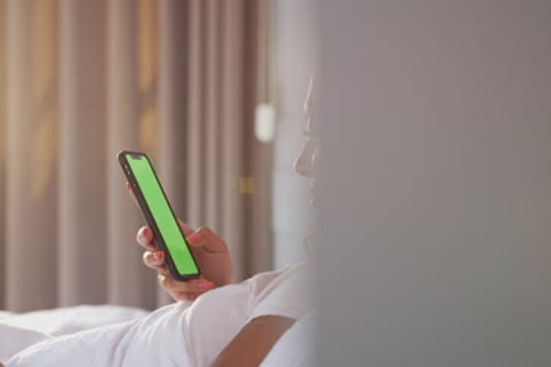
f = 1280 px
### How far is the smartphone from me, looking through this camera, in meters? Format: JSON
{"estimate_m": 1.3}

